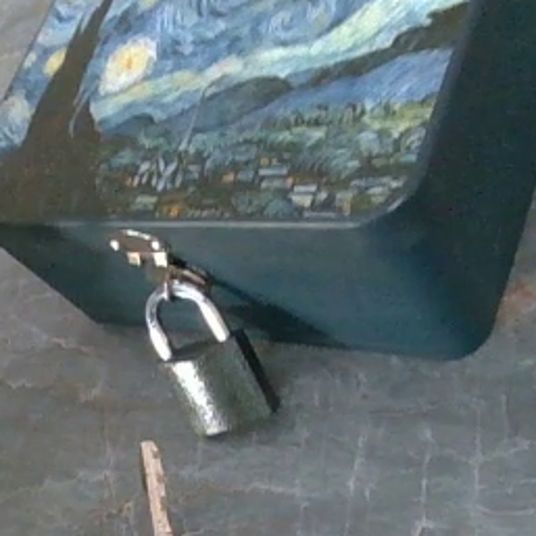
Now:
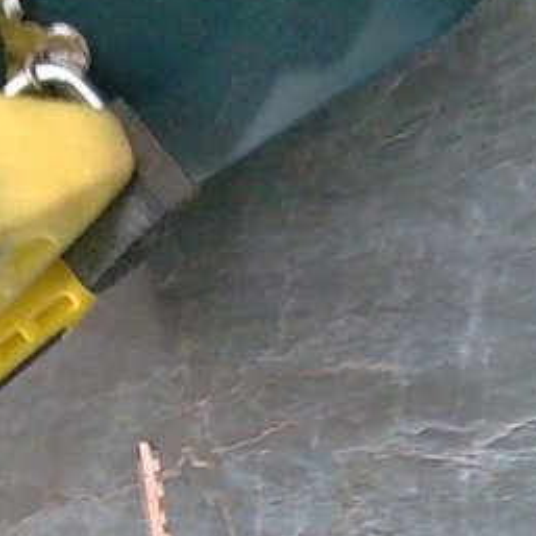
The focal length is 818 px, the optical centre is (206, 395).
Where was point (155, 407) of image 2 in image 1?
[81, 505]
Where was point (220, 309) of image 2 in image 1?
[143, 425]
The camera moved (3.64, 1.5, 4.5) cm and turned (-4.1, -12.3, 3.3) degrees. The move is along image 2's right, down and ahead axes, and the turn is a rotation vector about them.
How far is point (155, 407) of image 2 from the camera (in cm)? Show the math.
Same point in image 1: (81, 505)
Lens distortion: small
Without the rotation = (81, 505) rotated by (4.1, 12.3, -3.3) degrees = (263, 447)
Shift in x = 263 - 155 = 108 px
Pixels from centre = 263 - 206 = 57 px
Depth = (focal length × move right - pixels from centre × move ahead) / shift = (818 × 3.64 - 57 × 4.5) / 108 = (2977.52 - 256.5) / 108 = 2721.02 / 108 = 25.2 cm
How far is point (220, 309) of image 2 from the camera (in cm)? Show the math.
Same point in image 1: (143, 425)
Lens distortion: small
Without the rotation = (143, 425) rotated by (4.1, 12.3, -3.3) degrees = (320, 365)
Shift in x = 320 - 220 = 100 px
Pixels from centre = 320 - 206 = 114 px
Depth = (focal length × move right - pixels from centre × move ahead) / shift = (818 × 3.64 - 114 × 4.5) / 100 = (2977.52 - 513) / 100 = 2464.52 / 100 = 24.6 cm
